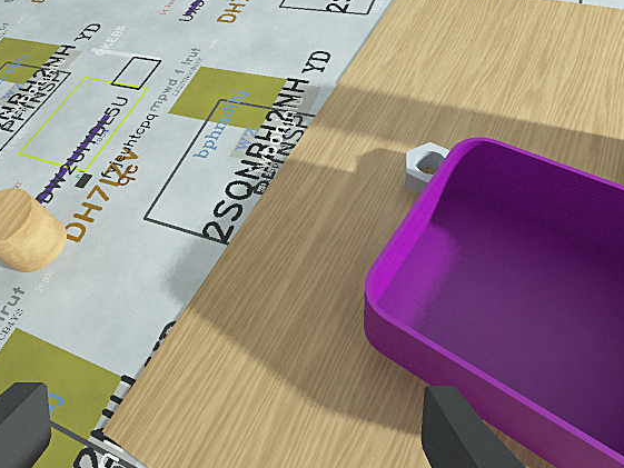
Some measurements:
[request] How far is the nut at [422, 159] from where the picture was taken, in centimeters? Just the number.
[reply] 36.4
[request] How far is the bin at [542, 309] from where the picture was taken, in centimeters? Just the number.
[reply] 30.1
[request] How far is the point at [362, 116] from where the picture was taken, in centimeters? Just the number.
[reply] 41.1
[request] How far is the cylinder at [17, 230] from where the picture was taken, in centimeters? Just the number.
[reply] 32.1
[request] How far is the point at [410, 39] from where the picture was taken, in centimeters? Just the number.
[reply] 46.1
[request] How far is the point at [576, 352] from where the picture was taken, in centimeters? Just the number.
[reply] 28.6
